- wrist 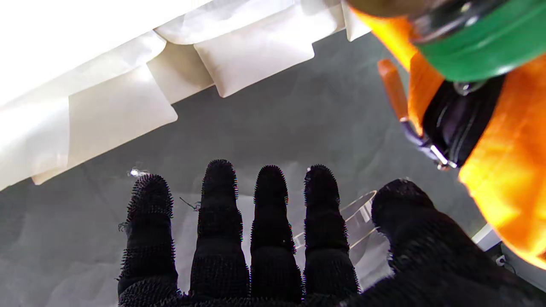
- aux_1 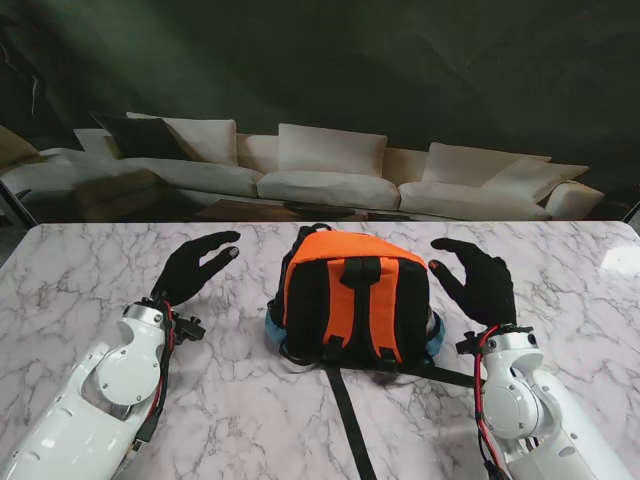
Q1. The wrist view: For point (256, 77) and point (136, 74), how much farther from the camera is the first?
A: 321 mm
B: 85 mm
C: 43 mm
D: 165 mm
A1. B

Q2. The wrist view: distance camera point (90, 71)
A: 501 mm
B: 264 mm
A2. A

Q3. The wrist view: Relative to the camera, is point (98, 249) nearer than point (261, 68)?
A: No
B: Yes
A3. B

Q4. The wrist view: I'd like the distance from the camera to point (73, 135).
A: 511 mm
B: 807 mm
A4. A

